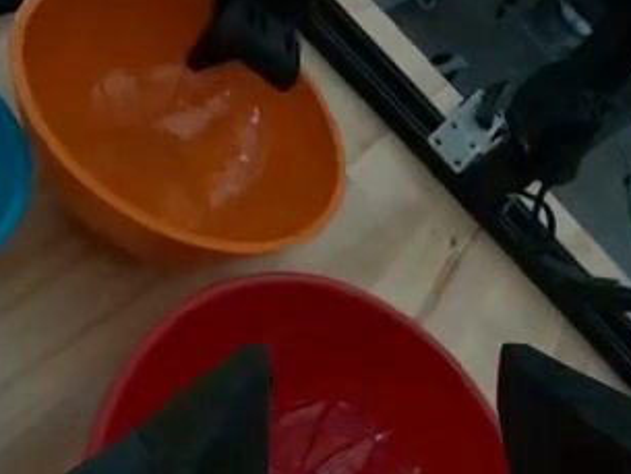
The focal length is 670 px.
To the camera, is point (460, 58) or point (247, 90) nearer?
point (247, 90)

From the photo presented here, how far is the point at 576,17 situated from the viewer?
3303 millimetres

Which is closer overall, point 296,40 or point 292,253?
point 296,40

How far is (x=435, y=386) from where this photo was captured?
408mm

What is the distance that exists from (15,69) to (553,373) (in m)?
0.340

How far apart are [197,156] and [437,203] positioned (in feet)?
0.940

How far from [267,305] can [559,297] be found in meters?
0.444

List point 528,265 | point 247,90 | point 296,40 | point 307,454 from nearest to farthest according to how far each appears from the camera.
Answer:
point 307,454
point 296,40
point 247,90
point 528,265

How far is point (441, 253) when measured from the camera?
64.6cm

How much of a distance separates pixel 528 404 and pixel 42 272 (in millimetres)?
368

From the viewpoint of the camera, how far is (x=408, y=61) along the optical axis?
80.8cm

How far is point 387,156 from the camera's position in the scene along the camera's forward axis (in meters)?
0.687

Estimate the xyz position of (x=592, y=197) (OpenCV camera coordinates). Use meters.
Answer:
(1.188, -0.167, 2.838)

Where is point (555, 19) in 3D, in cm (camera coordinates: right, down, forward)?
(122.4, -110.5, 340.6)

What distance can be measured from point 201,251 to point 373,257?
0.798ft

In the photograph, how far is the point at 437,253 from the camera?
2.105ft

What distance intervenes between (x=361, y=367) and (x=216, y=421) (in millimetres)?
346

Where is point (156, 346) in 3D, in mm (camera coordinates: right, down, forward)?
(-72, 50, 305)

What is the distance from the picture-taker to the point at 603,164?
10.096 feet

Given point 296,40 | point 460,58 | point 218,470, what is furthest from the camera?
point 460,58

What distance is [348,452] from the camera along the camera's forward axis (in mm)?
409

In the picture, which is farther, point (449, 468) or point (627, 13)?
point (627, 13)

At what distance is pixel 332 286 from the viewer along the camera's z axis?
1.266ft
